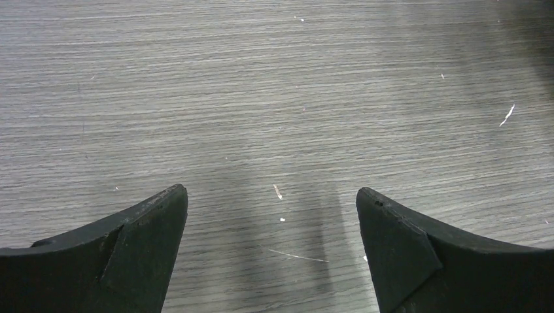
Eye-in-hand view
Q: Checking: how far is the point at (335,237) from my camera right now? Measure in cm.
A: 17.4
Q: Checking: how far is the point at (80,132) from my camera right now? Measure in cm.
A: 18.5
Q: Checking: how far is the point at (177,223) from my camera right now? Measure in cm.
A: 13.4
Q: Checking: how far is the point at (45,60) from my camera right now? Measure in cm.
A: 20.2
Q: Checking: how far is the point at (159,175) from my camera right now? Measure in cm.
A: 17.9
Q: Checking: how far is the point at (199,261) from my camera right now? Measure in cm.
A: 16.4
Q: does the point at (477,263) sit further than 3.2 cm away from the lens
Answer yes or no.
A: yes
